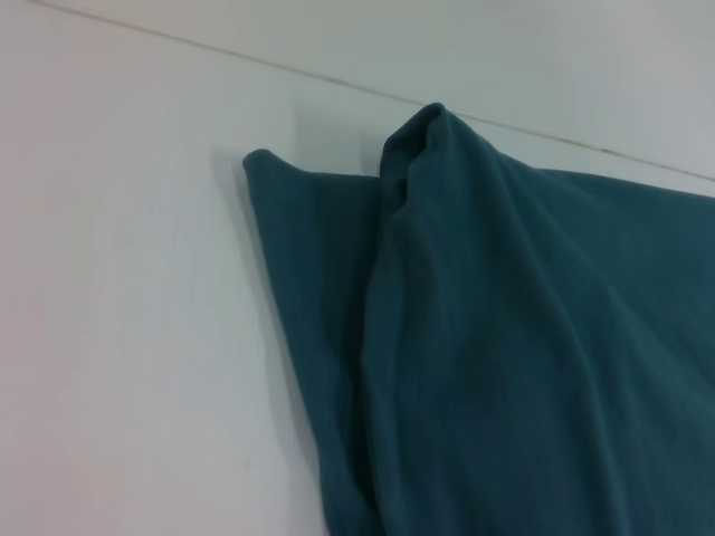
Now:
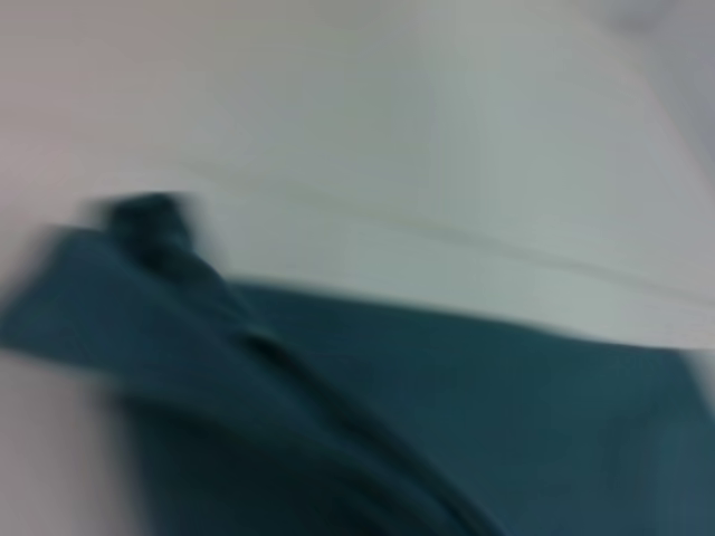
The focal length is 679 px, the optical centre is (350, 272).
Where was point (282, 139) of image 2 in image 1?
[454, 27]
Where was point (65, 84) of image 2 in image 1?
out of view
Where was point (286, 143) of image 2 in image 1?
[459, 32]
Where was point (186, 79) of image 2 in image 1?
out of view
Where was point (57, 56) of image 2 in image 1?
out of view
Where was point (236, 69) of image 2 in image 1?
out of view
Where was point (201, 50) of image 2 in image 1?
out of view
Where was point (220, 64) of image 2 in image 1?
out of view
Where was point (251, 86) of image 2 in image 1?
out of view
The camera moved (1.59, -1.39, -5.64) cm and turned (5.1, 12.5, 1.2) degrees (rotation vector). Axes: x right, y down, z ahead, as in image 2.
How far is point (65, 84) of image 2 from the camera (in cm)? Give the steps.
Same point in image 1: out of view, so can't triangulate
Depth ~ 37.2 cm
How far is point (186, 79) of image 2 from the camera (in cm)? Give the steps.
Same point in image 1: out of view, so can't triangulate
Depth ~ 43.7 cm
